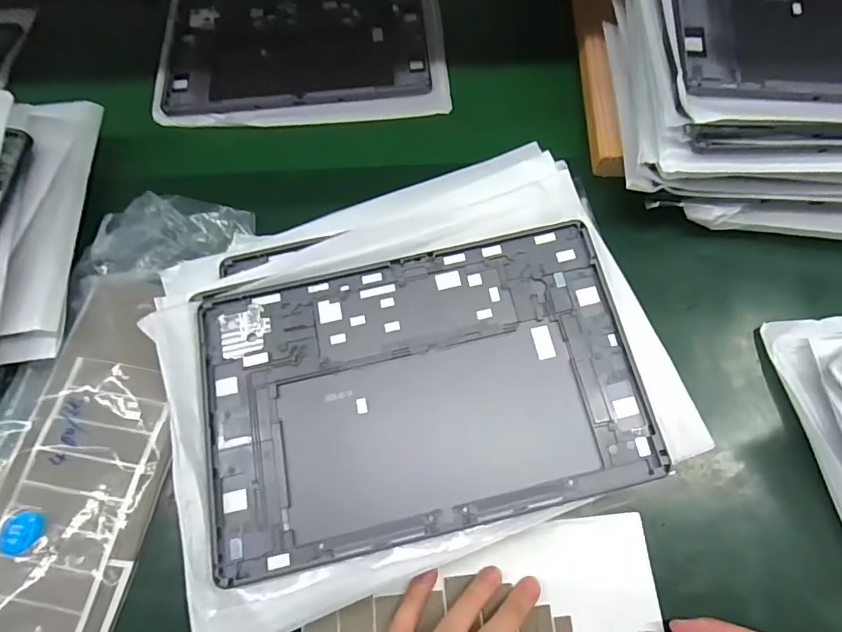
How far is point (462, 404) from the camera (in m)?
0.297
